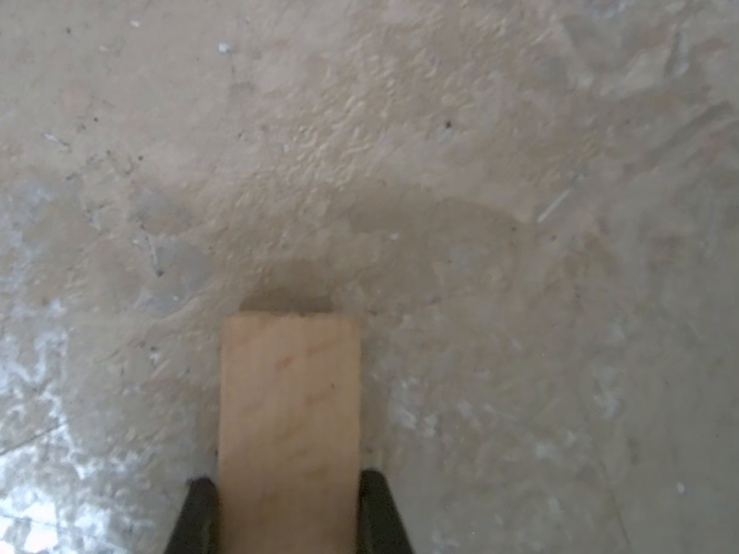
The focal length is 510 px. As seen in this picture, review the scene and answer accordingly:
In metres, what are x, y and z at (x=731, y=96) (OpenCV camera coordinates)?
(0.078, -0.038, 0.127)

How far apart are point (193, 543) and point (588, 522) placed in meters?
0.088

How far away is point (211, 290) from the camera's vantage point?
0.333 ft

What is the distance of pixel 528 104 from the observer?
11.6 centimetres

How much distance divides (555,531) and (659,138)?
0.083 metres

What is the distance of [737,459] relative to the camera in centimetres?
13.5

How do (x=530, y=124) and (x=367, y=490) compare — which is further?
(x=530, y=124)

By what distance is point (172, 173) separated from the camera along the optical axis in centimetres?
9.7

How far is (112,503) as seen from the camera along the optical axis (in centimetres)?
10.0

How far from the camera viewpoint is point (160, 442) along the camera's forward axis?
10.2 centimetres

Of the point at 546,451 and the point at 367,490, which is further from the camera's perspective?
the point at 546,451

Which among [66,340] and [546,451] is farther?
[546,451]

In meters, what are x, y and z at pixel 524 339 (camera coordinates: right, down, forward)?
(0.032, 0.012, 0.120)

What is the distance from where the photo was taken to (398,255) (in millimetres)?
111

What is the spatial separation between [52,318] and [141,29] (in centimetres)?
5.8

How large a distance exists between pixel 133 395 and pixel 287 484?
0.123 ft

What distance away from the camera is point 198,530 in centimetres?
8.0

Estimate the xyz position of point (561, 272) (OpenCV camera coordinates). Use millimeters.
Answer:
(40, -2, 121)

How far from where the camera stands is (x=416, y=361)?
0.114 m

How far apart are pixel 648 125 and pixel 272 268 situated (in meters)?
0.088

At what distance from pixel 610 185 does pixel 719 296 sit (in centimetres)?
3.4
